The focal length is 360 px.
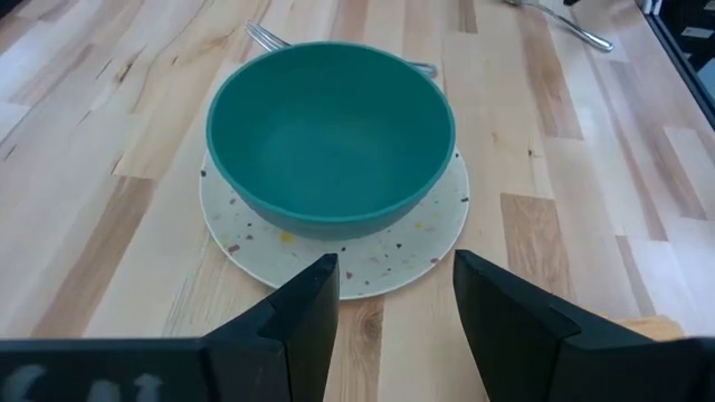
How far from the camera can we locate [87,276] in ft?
0.744

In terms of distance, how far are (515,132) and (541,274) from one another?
141mm

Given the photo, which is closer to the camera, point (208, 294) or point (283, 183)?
point (208, 294)

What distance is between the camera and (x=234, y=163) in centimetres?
22.6

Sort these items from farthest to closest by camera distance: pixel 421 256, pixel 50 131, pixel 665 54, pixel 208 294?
pixel 665 54 → pixel 50 131 → pixel 421 256 → pixel 208 294

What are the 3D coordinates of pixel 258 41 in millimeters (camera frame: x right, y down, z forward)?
(-107, -170, 375)

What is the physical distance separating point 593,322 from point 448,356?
172 mm

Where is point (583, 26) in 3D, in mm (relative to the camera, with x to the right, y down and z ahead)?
(283, -227, 454)

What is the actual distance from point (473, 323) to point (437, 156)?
0.145 meters

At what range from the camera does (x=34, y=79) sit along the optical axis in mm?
316

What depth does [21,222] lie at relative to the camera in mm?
242

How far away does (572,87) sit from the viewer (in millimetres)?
381

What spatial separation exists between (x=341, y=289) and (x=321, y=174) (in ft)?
0.297

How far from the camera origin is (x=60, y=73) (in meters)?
0.323

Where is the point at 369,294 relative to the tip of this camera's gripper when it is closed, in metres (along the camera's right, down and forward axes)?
(-0.005, 0.038, 0.120)

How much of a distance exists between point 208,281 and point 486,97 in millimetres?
300

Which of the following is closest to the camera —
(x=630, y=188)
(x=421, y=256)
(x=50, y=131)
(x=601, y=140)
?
(x=421, y=256)

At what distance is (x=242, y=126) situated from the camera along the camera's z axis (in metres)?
0.241

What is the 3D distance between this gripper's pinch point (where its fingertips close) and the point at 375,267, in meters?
0.135

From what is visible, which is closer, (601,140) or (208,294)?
(208,294)

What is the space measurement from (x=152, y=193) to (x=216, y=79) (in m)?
0.132

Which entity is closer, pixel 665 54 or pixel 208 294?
pixel 208 294

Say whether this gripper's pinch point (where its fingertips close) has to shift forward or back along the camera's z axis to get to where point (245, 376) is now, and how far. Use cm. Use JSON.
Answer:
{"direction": "back", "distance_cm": 6.6}

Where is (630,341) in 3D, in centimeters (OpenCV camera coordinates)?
(4.2, 2.1, 5.6)

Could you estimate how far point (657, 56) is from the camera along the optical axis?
0.431 meters

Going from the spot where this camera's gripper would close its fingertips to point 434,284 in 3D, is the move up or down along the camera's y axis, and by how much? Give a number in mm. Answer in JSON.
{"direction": "down", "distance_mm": 35}

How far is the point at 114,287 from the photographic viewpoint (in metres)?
0.224
